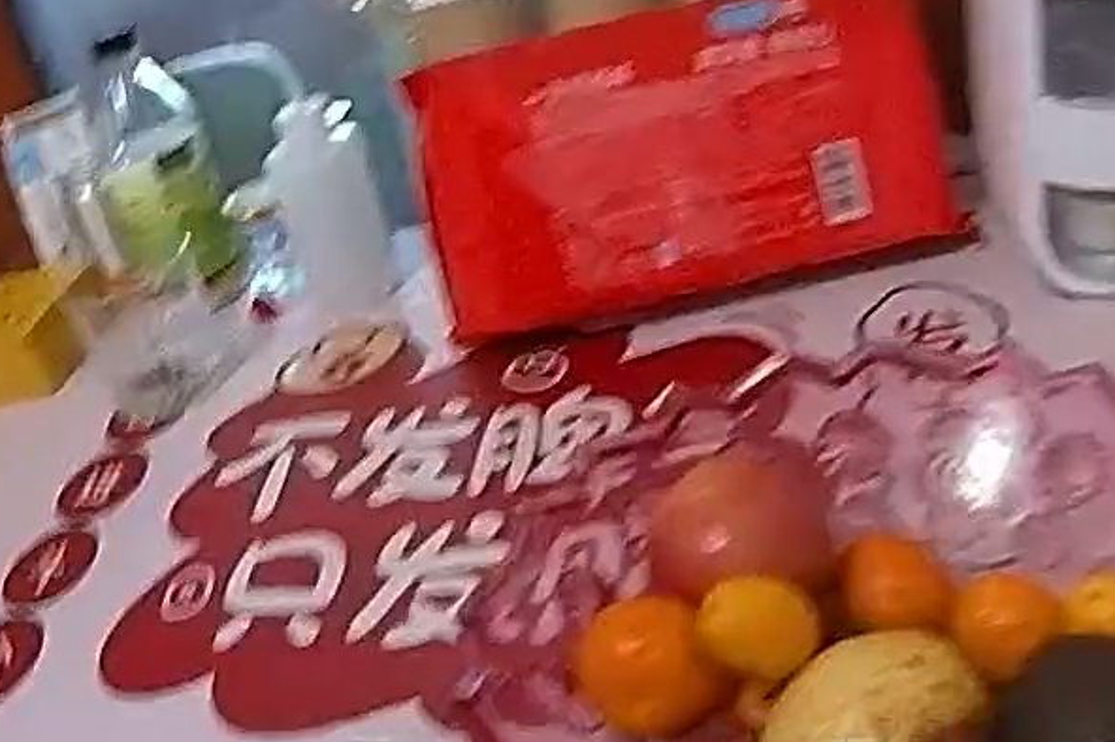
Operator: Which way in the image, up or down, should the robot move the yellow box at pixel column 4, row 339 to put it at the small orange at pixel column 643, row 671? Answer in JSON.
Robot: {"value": "down"}
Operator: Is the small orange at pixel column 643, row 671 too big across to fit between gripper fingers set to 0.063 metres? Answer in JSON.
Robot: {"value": false}
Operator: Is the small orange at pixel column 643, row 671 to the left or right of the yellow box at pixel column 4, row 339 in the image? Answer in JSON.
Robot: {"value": "right"}
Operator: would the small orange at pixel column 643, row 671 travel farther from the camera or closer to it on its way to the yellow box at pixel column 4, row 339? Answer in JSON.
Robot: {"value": "farther"}
